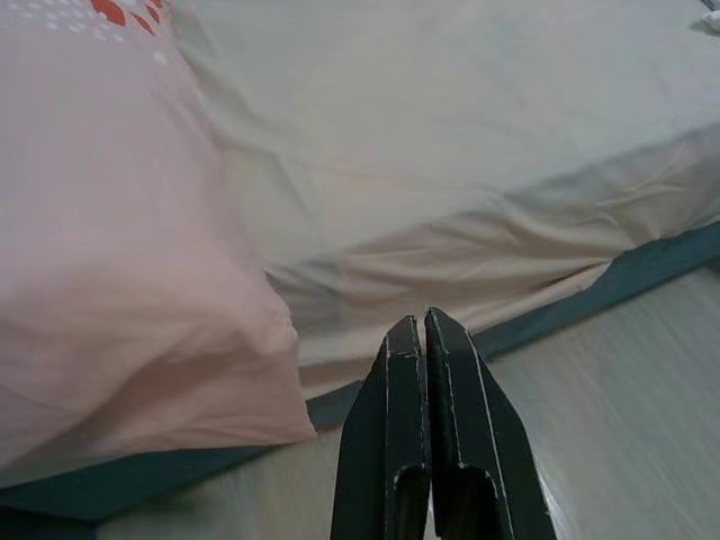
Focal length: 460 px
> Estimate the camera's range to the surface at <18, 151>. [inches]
9.5 inches
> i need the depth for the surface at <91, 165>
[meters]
0.253 meters
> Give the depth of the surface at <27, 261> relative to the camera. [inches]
8.4 inches
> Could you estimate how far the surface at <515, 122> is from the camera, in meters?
0.465 meters
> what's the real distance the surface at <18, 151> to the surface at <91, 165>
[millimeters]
34 millimeters
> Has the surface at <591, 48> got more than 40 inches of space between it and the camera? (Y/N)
N
